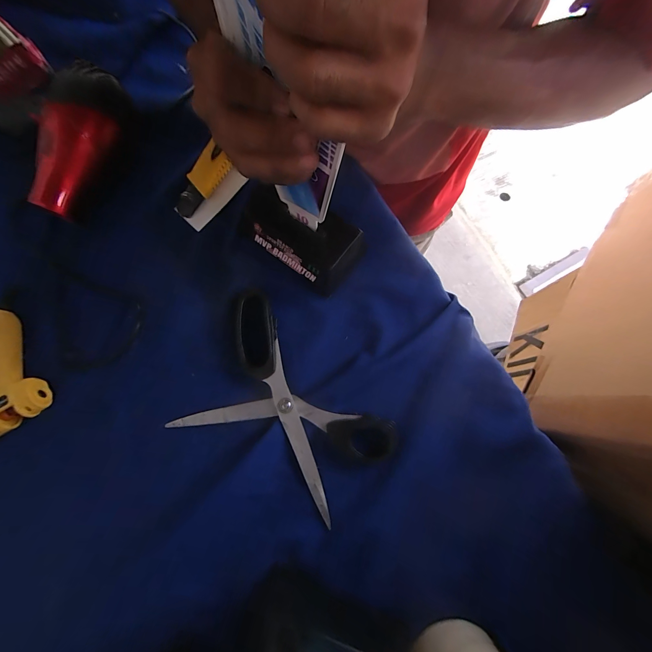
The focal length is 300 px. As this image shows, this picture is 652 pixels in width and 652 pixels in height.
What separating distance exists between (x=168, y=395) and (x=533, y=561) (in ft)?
1.150

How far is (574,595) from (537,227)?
1.746 m

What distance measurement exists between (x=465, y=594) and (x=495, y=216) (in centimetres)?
166.7

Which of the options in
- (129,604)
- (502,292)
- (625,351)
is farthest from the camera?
(502,292)

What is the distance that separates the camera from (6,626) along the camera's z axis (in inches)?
10.18

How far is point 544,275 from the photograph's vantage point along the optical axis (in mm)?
1448

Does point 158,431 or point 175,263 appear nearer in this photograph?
point 158,431

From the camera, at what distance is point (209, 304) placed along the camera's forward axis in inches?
11.97

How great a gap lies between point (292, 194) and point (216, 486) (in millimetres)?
262

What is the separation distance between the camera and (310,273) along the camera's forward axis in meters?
0.295

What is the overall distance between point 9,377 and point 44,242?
0.140 meters

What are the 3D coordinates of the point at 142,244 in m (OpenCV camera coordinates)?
(-0.194, -0.086, 0.318)

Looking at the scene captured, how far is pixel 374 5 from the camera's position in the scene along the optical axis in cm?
11.6

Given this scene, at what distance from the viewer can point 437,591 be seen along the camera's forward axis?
0.251 m

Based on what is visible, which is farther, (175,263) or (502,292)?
(502,292)

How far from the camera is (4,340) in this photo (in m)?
0.272

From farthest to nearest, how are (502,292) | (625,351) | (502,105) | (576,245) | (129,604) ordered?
(576,245) > (502,292) > (625,351) > (129,604) > (502,105)

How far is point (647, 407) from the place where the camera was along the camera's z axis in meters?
0.257

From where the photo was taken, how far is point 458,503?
26.5 cm

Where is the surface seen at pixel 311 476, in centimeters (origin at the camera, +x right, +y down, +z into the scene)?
(-1.3, 13.3, 26.6)

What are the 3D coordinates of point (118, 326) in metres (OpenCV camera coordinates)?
(-0.206, 0.001, 0.299)

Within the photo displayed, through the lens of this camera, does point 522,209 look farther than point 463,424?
Yes
